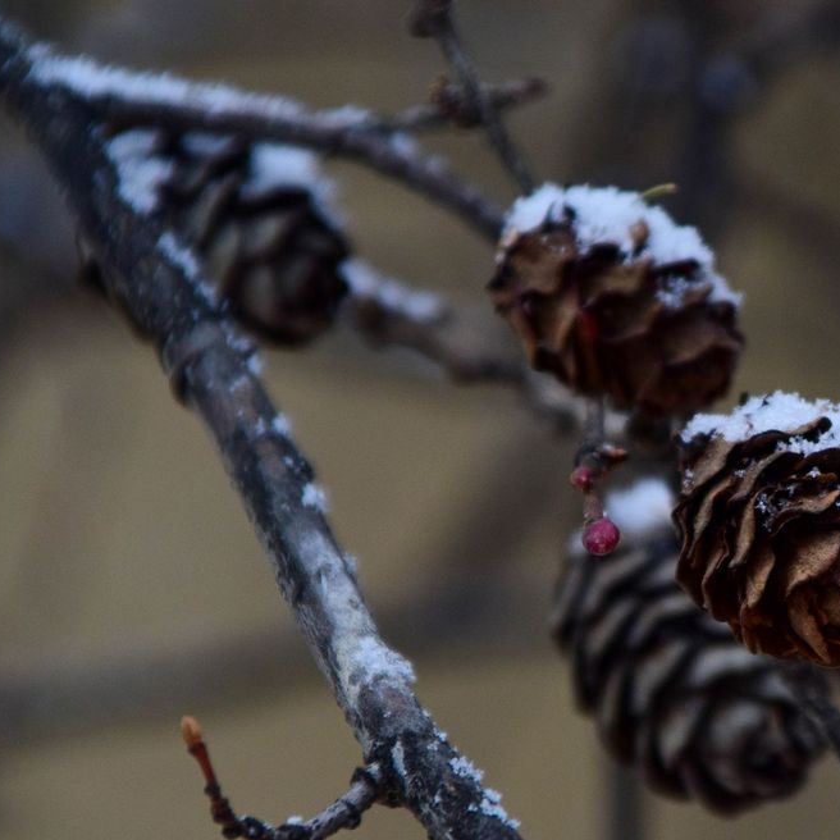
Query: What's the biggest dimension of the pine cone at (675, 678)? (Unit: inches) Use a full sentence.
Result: The object referred to as the pine cone at (675, 678) is roughly 1.0in long.
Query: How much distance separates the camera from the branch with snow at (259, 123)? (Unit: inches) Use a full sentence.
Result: The depth at the branch with snow at (259, 123) is 6.1in.
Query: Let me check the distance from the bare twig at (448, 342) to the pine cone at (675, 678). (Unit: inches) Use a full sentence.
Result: Measured in 3D, the distance from the bare twig at (448, 342) to the pine cone at (675, 678) is 1.4in.
